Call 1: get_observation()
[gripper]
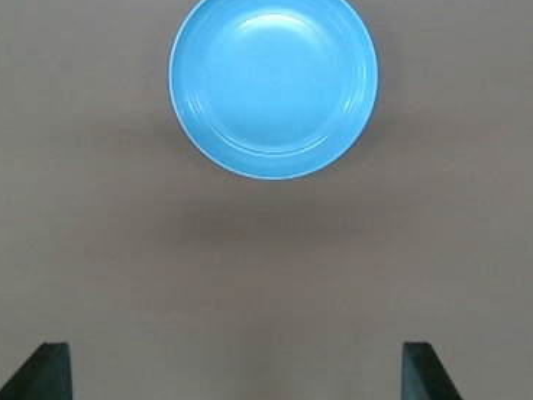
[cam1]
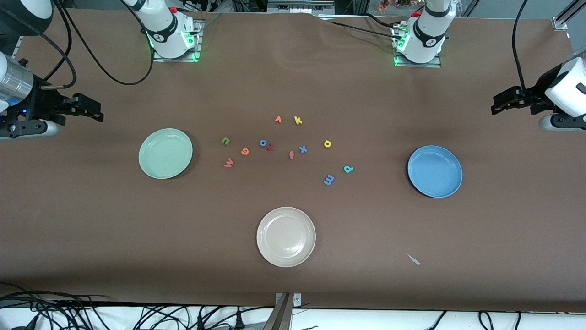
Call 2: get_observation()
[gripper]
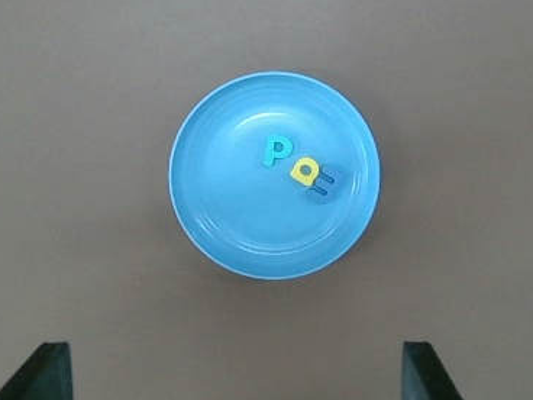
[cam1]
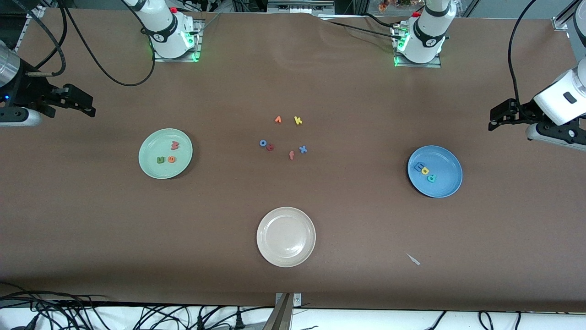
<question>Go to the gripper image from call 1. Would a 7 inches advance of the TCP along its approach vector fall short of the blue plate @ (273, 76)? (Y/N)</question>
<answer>Y.</answer>
